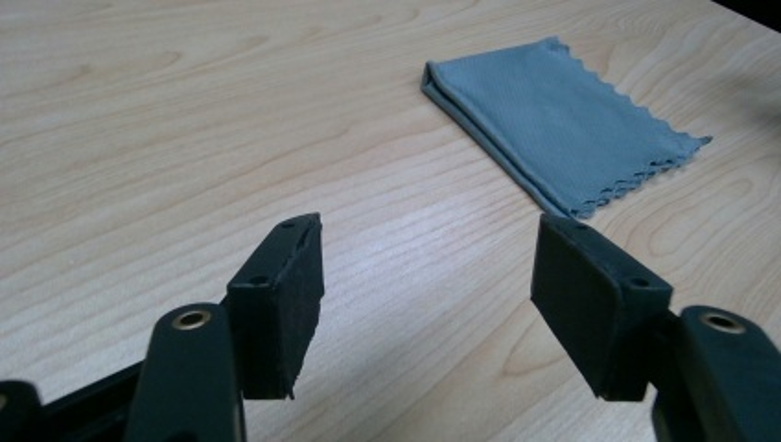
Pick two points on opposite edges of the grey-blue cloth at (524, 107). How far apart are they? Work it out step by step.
Physical size ≈ 12.3 cm
Endpoints: (453, 61), (640, 182)
Size in the image = √((640 − 453)² + (182 − 61)²) = 223 px
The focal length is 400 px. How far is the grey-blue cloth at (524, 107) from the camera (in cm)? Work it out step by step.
Distance = focal length × physical size / size in the image = 400 × 12.3 / 223 = 22.1 cm
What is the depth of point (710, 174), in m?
0.221
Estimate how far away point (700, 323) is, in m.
0.062
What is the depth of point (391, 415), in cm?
11.8
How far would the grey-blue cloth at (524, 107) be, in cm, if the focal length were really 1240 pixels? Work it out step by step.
Distance = focal length × physical size / size in the image = 1240 × 12.3 / 223 = 68.4 cm
